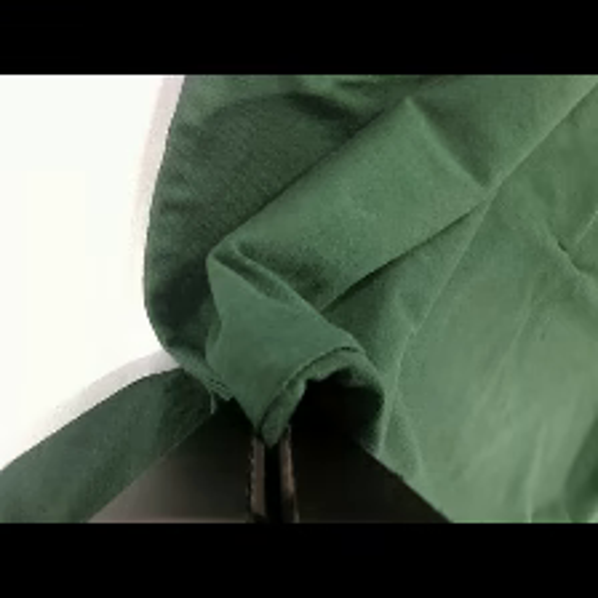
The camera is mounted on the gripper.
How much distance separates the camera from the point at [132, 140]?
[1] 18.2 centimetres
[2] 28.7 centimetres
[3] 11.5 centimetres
1
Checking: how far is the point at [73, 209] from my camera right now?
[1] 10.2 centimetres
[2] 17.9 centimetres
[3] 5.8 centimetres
2
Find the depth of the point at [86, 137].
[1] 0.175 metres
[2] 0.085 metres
1
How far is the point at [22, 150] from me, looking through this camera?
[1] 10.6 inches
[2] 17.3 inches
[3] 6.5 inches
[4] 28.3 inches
3
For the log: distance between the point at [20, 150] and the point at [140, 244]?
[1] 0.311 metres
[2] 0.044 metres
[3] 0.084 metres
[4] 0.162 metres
2
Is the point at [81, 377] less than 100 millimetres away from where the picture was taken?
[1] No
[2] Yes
1
